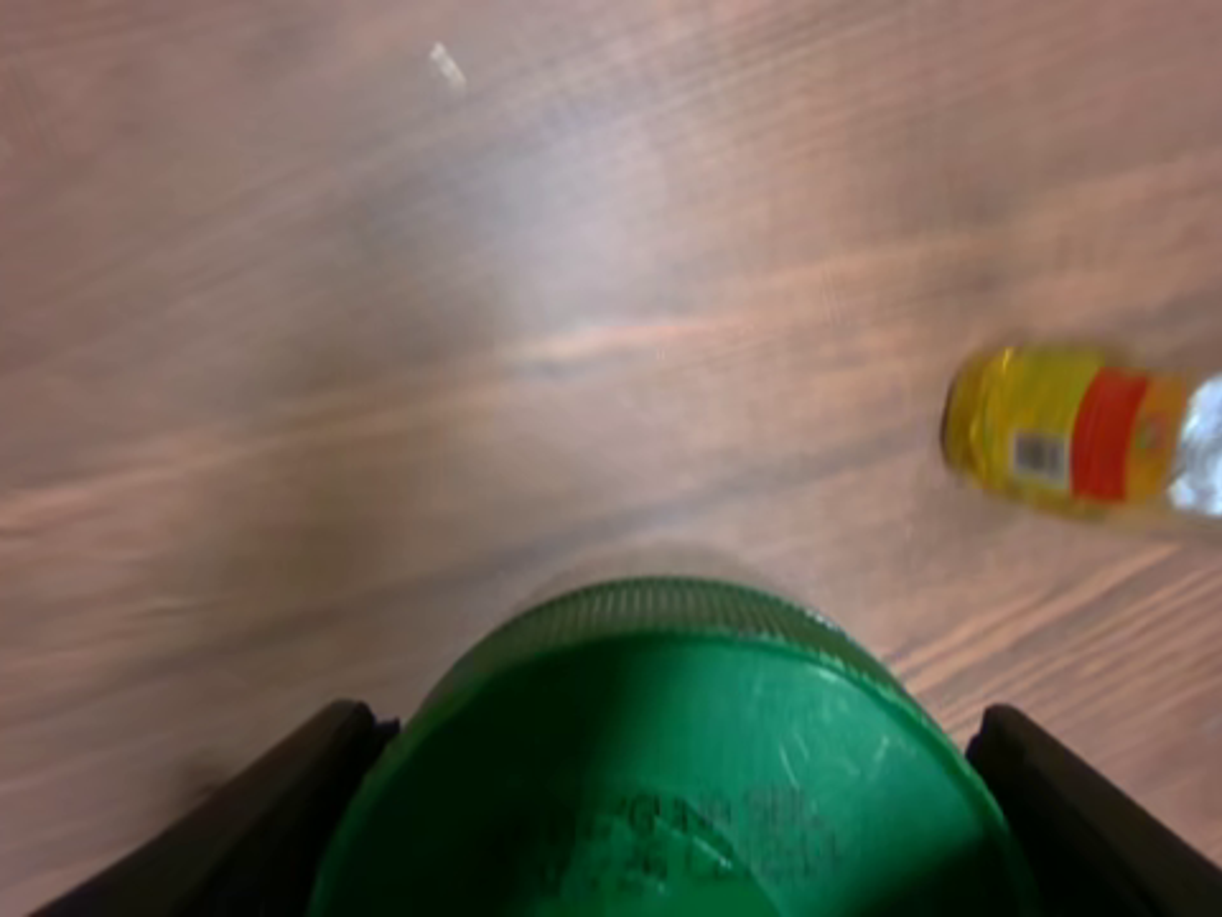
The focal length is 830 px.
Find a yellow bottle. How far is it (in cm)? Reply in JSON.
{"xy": [1101, 436], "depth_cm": 25.6}
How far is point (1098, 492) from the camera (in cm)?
25.9
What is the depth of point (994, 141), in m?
0.33
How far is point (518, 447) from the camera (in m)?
0.31
